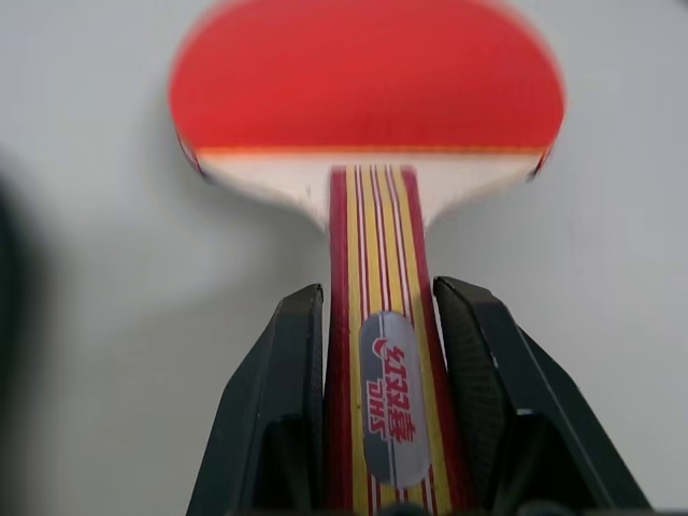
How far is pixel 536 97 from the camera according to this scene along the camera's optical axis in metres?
0.14

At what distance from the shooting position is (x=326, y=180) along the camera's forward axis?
121 mm

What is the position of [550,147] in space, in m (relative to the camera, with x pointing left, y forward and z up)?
(-0.068, 0.134, 0.035)

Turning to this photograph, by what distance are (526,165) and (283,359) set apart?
0.10 m

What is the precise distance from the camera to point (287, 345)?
0.224 ft

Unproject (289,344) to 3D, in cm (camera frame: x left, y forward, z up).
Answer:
(0.8, 6.8, -1.4)

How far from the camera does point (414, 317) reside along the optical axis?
8.7 centimetres

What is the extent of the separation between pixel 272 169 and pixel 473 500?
0.10 meters

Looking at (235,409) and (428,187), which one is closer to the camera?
(235,409)

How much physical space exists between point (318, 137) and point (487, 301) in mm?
79

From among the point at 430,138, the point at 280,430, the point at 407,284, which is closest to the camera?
the point at 280,430

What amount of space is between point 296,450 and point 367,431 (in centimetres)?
1.6

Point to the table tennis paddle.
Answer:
[366,81]

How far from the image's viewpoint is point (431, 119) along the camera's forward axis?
5.39 inches

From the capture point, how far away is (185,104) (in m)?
0.14

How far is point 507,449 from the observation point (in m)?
0.06

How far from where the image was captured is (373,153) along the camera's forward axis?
0.13m

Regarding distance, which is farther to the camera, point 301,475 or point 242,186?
point 242,186
